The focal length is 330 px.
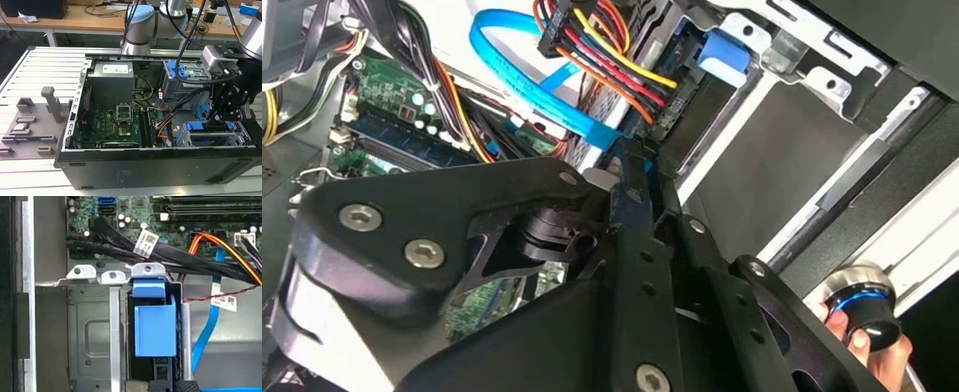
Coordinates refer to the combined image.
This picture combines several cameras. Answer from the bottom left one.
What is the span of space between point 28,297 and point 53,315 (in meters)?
0.120

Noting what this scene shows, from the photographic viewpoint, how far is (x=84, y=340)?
33.3 cm

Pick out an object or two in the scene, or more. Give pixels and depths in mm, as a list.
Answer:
- disk (154, 325): 171 mm

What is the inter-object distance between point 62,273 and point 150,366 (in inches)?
5.98

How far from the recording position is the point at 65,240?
0.992ft

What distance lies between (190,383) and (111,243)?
0.458ft

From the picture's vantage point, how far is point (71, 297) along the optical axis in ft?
1.088

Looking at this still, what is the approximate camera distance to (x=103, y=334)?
0.332 meters

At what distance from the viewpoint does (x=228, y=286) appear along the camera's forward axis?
1.068 feet

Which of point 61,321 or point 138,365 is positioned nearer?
point 138,365

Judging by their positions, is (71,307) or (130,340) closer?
(130,340)

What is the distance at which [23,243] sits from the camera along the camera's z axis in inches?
6.42

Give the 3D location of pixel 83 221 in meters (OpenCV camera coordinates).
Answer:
(-0.045, -0.069, 0.311)

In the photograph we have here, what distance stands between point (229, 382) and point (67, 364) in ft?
0.522

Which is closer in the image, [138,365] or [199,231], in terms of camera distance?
[138,365]

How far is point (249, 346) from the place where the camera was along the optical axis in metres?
0.326

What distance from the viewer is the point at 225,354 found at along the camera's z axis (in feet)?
1.077

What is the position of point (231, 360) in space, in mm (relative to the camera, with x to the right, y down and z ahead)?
(100, 66, 328)
